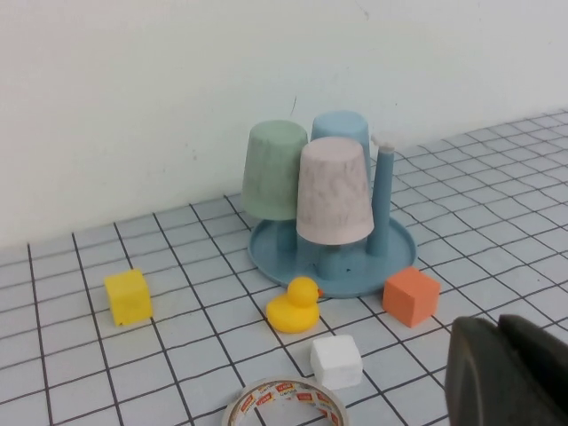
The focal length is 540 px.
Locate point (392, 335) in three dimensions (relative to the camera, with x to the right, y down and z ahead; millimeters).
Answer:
(98, 107, 495)

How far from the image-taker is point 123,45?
591 mm

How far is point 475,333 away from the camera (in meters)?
0.10

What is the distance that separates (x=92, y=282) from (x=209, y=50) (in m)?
0.30

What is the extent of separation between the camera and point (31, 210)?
623 mm

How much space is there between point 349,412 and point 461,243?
293 millimetres

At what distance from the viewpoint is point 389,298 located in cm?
51.5

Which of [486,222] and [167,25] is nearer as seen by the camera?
[167,25]

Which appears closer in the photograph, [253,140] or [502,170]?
[253,140]

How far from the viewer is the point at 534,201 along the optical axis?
2.395ft

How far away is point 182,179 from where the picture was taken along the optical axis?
2.299ft

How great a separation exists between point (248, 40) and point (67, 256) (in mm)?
332

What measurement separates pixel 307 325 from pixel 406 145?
0.48 meters

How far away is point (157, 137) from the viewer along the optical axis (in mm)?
658

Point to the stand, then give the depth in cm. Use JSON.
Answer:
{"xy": [267, 253], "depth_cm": 61.3}

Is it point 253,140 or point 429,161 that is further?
point 429,161

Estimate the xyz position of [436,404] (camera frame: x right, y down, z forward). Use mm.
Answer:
(118, 147, 428)

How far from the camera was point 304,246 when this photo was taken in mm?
621

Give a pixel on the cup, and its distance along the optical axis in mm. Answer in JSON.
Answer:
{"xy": [333, 188], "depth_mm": 487}
